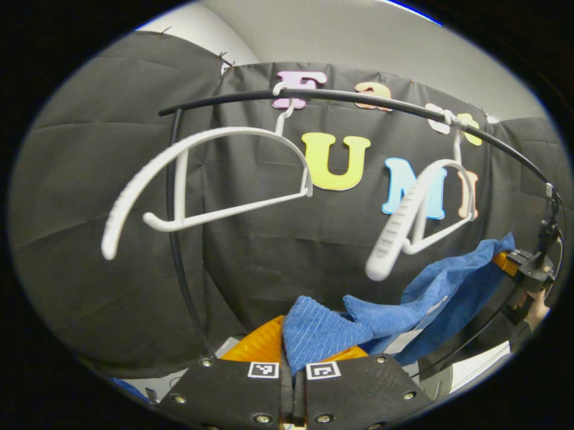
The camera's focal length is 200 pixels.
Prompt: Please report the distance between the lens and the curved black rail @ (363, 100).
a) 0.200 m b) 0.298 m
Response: a

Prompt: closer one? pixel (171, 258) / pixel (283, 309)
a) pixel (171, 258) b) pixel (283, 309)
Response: a

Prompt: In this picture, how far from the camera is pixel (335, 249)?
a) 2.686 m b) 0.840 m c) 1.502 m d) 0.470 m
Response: b

